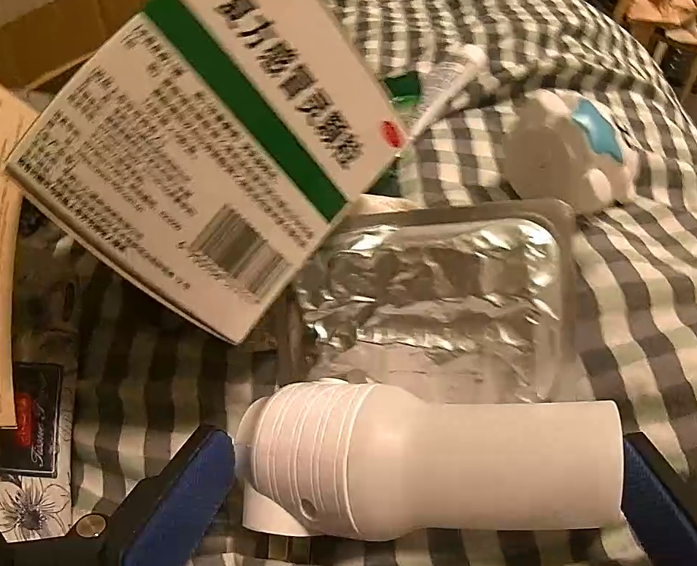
For this image, determine the depth of point (506, 33). (Unit: mm) Answer: 257 mm
checking depth order, point (631, 117) or point (644, 343) nearer the camera? Answer: Point (644, 343)
Which is further off, point (410, 194) or point (625, 78)? Answer: Point (625, 78)
need distance point (644, 343) to point (587, 519)
(Unit: mm) Answer: 58 mm
